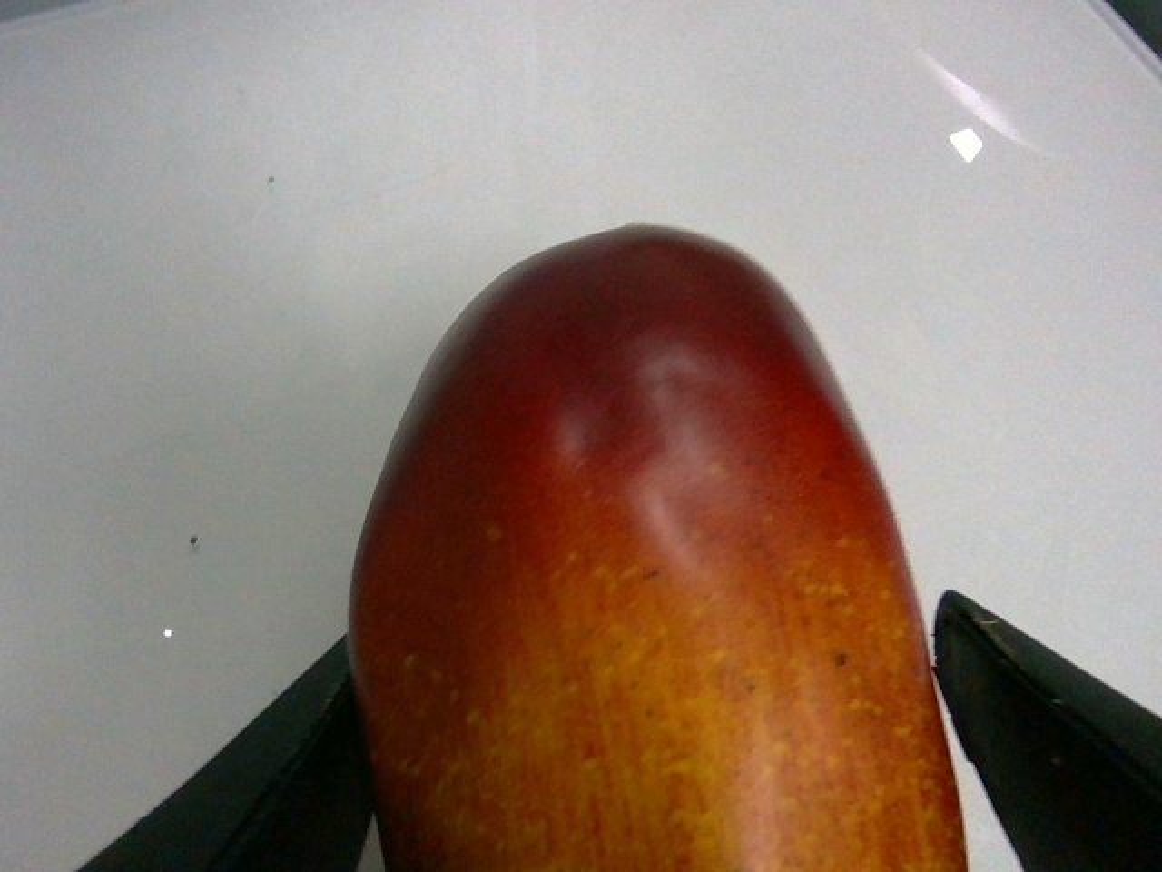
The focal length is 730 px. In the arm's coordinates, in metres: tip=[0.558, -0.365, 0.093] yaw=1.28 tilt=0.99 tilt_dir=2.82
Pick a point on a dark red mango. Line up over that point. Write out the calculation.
Dark red mango: pixel (636, 602)
Spot straight below the gripper: (663, 614)
Gap right in the picture ≈ -0.006 m
Gap up in the picture ≈ -0.007 m
Picture right, in the arm's axes = (cos(yaw), sin(yaw)) = (cos(1.28), sin(1.28)) = (0.287, 0.958)
Picture up, in the arm's axes = (-sin(yaw), cos(yaw)) = (-0.958, 0.287)
Move = gap right × picture right + gap up × picture up = -0.006 × (0.287, 0.958) + (-0.007) × (-0.958, 0.287) = (0.005, -0.008) m
New position = tip + move = (0.558, -0.365) + (0.005, -0.008) = (0.563, -0.373) m
Distance to move = √(0.005² + (-0.008)²) = 0.009 m
Lined up before the move (within 0.02 m)? 0.009 < 0.02, so yes
